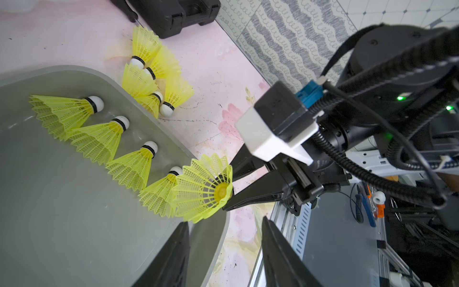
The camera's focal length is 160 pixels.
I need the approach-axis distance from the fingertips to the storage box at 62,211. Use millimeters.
95 mm
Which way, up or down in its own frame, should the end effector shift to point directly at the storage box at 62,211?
Down
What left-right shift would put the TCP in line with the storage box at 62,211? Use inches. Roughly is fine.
Left by 9 in
